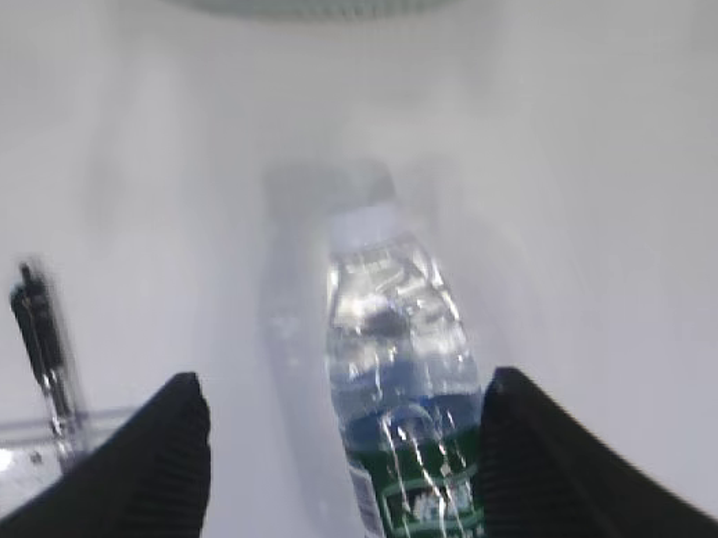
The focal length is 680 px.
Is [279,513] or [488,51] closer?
[488,51]

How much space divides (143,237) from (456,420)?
16.1 centimetres

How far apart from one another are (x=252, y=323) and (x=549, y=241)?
0.137 m

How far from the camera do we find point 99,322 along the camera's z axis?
31.5cm

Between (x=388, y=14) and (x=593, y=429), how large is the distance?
0.202 m

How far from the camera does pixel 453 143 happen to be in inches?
11.62

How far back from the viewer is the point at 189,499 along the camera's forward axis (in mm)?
105

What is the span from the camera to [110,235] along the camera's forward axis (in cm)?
31.0

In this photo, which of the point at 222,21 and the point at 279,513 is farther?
the point at 279,513

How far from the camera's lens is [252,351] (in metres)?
0.312

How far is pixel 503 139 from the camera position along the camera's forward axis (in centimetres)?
29.3

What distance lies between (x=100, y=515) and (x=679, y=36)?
0.952ft

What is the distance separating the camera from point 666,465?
30.7 centimetres

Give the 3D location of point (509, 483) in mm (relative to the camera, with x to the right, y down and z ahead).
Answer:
(22, 31, 102)

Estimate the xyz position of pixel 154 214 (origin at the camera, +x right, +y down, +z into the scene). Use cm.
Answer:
(-9.3, -2.5, 30.7)

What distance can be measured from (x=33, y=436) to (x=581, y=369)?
9.91 inches

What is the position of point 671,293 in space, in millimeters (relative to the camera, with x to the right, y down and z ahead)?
(134, 10, 296)

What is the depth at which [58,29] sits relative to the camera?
30.1 cm

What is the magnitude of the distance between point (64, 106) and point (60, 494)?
263mm

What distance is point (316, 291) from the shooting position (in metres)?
0.307
